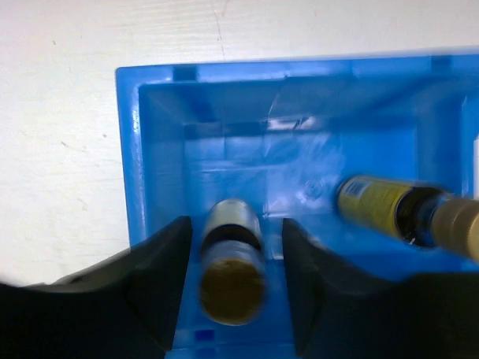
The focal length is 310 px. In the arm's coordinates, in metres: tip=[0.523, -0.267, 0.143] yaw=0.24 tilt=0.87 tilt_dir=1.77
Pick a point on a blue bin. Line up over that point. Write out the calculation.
Blue bin: at (269, 135)
Going straight down, the gripper lands at: (234, 221)
Offset right in the picture ≈ 0.030 m
Offset up in the picture ≈ 0.063 m
Picture right, in the arm's axes = (cos(yaw), sin(yaw)) = (cos(0.24), sin(0.24)) = (0.971, 0.238)
Picture up, in the arm's axes = (-sin(yaw), cos(yaw)) = (-0.238, 0.971)
Move = offset right * picture right + offset up * picture up = 0.030 * (0.971, 0.238) + 0.063 * (-0.238, 0.971) = (0.014, 0.068) m
Goal = tip + move = (0.523, -0.267) + (0.014, 0.068) = (0.537, -0.199) m
Distance to move = sqrt(0.014^2 + 0.068^2) = 0.069 m
Lined up to begin with (within 0.02 m)? 0.069 >= 0.02, so no
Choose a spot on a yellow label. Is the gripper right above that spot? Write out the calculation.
Yellow label: at (368, 200)
Going straight down, the gripper lands at: (234, 221)
Offset right in the picture ≈ 0.090 m
Offset up in the picture ≈ 0.009 m
Picture right, in the arm's axes = (cos(yaw), sin(yaw)) = (cos(0.24), sin(0.24)) = (0.971, 0.238)
Picture up, in the arm's axes = (-sin(yaw), cos(yaw)) = (-0.238, 0.971)
Move = offset right * picture right + offset up * picture up = 0.090 * (0.971, 0.238) + 0.009 * (-0.238, 0.971) = (0.085, 0.030) m
Goal = tip + move = (0.523, -0.267) + (0.085, 0.030) = (0.608, -0.237) m
Distance to move = sqrt(0.085^2 + 0.030^2) = 0.090 m
Lined up (within 0.02 m)? 0.090 >= 0.02, so no
